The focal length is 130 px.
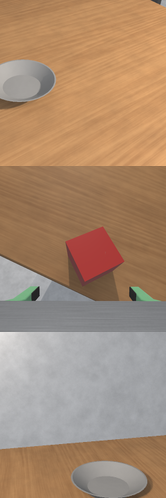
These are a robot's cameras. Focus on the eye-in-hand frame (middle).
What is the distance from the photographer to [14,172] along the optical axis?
30.1 cm

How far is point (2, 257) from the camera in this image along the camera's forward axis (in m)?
1.06

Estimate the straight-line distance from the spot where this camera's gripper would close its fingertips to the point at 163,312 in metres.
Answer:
0.08

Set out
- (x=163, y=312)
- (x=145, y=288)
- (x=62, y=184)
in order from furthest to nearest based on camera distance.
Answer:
(x=62, y=184), (x=145, y=288), (x=163, y=312)

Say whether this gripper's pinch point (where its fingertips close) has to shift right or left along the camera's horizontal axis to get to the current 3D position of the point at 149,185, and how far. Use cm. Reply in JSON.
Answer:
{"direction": "right", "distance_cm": 16.8}

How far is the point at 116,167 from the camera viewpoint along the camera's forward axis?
1.079ft

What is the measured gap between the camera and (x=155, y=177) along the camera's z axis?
32.4cm

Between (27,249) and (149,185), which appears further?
(149,185)

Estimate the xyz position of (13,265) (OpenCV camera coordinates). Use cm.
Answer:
(-55.0, 12.9, 104.6)

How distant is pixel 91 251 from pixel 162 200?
251mm

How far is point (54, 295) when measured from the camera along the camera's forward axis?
97.4cm

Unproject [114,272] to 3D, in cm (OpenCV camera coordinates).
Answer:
(5.7, 4.2, 22.3)

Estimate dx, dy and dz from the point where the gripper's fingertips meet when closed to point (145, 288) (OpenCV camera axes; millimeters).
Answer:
(107, 27, 88)

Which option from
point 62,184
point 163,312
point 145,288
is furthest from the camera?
point 62,184

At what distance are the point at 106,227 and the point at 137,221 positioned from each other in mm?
72

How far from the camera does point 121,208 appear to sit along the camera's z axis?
278mm

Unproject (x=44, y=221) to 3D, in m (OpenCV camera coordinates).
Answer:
(-0.076, -0.054, 0.255)

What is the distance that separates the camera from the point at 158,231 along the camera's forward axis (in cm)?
26.1

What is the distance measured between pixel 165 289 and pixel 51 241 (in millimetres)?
223

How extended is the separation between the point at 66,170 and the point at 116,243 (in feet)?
0.72

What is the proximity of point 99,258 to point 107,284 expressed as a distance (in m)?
0.07

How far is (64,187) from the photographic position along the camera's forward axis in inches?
11.48

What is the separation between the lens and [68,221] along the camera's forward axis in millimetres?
258

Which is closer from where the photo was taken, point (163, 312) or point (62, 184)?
point (163, 312)

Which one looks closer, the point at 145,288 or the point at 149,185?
the point at 145,288

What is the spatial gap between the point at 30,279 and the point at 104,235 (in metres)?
0.97

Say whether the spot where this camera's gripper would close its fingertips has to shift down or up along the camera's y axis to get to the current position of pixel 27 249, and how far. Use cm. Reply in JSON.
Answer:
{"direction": "up", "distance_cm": 4.1}
